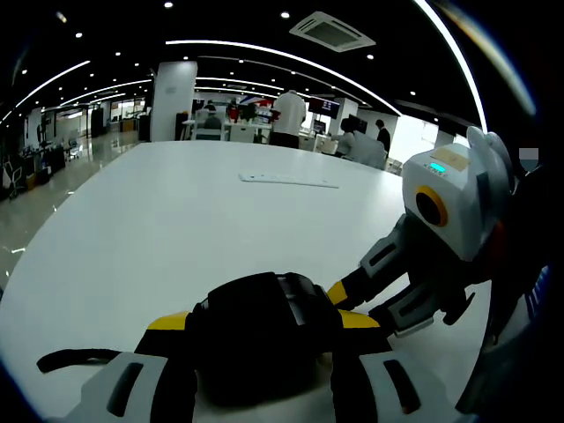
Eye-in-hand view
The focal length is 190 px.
Do you think the surface at x=367, y=359 or the surface at x=382, y=99 is closer to the camera? The surface at x=367, y=359.
How much distance lies between the surface at x=307, y=190 and the surface at x=367, y=359, point to point? I need it in cm. 40.6cm.
Find the depth of the surface at x=337, y=288. I need it in cm. 15.6cm.
the depth at the surface at x=229, y=231? I need it in cm. 25.3cm.
Compared with the surface at x=307, y=190, is the surface at x=204, y=120 farther from the camera? Yes or no? Yes.
what depth is the surface at x=404, y=339 at
I need it in cm. 13.6cm.
